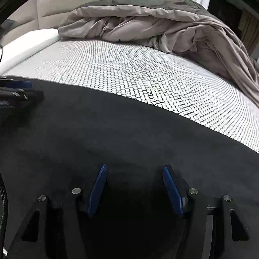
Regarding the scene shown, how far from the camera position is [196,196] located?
0.062 meters

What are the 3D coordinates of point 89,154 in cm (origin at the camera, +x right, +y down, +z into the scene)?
(-3.8, 2.4, 11.3)

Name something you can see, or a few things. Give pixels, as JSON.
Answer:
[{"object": "mattress cover", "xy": [148, 79]}]

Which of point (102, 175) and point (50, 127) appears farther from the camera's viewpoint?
point (50, 127)

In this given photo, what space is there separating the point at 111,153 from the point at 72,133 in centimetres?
5.1

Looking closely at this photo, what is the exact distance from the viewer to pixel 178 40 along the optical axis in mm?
362

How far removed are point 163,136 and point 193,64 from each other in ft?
1.388

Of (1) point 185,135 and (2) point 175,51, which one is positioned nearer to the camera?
(1) point 185,135

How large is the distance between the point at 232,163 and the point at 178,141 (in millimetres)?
90

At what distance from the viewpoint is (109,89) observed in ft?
0.629

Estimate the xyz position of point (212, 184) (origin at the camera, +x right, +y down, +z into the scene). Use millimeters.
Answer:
(92, 61, 102)

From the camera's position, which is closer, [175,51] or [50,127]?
[50,127]

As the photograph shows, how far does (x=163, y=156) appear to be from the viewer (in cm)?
12.5

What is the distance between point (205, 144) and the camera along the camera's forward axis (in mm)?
138

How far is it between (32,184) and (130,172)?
0.104m

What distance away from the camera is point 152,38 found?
404 millimetres

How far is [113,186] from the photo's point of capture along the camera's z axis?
98 mm

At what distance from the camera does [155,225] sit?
0.079 metres
